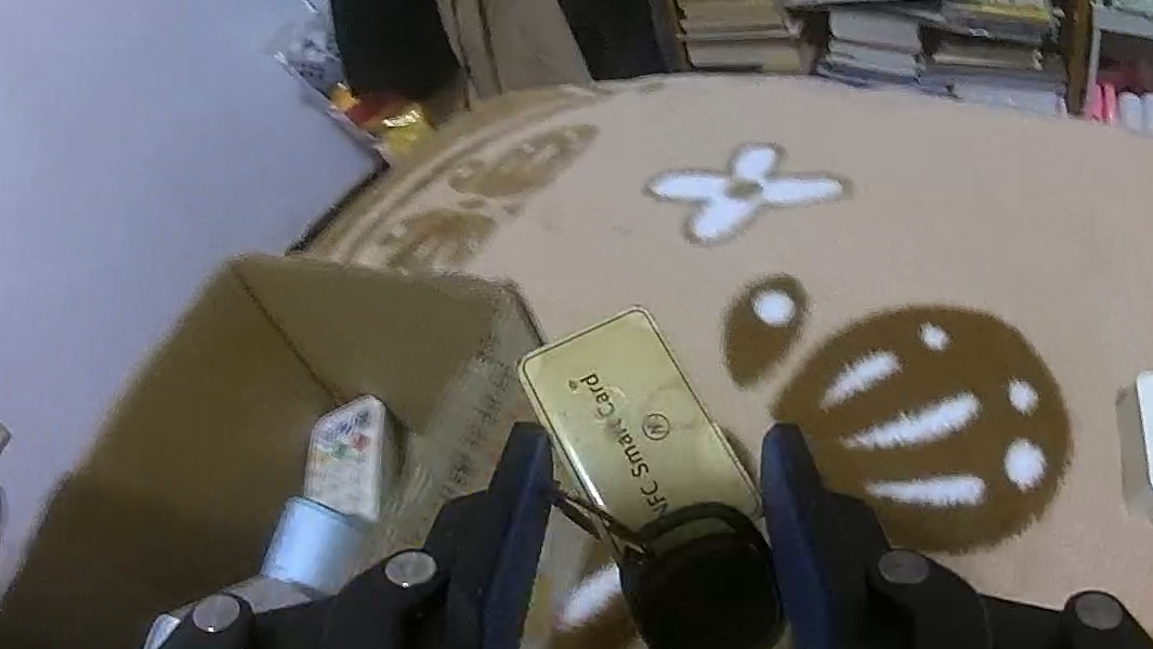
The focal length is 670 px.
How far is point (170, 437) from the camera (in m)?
0.199
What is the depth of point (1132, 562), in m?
0.174
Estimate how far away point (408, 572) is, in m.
0.074
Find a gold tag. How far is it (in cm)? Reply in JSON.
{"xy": [612, 394], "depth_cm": 12.9}
